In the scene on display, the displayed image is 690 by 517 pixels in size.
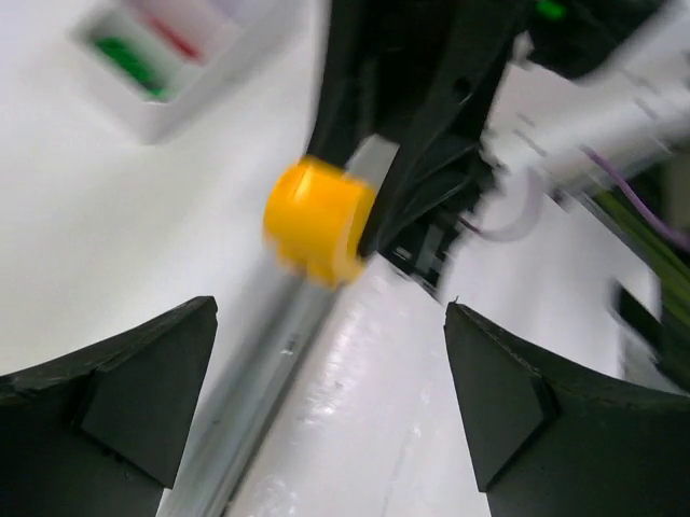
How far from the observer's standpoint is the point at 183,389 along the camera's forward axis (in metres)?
0.122

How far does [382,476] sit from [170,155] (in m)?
0.407

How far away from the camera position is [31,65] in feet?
1.349

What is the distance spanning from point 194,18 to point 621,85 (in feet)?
1.432

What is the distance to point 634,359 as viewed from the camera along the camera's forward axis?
0.740 meters

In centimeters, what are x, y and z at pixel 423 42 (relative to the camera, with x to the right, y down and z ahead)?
(3.4, -9.6, 18.3)

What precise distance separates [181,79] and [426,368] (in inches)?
16.44

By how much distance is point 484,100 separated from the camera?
175 millimetres

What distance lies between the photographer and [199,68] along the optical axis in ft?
1.294

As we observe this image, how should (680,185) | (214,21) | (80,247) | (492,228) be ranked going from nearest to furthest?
(80,247) → (214,21) → (492,228) → (680,185)

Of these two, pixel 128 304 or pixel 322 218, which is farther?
pixel 128 304

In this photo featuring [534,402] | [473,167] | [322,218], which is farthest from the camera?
[473,167]

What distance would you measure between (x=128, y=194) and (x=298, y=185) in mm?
311

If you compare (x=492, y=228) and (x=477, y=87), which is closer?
(x=477, y=87)

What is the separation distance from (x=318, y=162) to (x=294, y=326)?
30.2cm

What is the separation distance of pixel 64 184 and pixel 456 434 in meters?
0.497

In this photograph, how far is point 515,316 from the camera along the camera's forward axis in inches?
24.74

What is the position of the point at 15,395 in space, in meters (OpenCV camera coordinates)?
(-0.050, 0.020, 0.063)

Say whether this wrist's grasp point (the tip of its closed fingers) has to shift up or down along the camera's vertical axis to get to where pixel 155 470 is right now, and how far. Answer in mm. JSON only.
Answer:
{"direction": "down", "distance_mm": 36}

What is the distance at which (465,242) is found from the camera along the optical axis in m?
0.628

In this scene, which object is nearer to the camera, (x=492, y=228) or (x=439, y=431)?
(x=439, y=431)

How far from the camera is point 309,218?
0.169 meters

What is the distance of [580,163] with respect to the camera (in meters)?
0.746

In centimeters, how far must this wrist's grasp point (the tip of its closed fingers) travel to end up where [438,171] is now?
9.0

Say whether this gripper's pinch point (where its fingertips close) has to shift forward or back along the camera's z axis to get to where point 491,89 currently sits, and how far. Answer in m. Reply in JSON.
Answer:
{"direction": "forward", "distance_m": 0.022}

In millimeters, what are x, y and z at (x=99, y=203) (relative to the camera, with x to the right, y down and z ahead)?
(-233, -56, 398)

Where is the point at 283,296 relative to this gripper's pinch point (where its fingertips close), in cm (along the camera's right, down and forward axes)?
(-6.2, 2.1, 31.3)
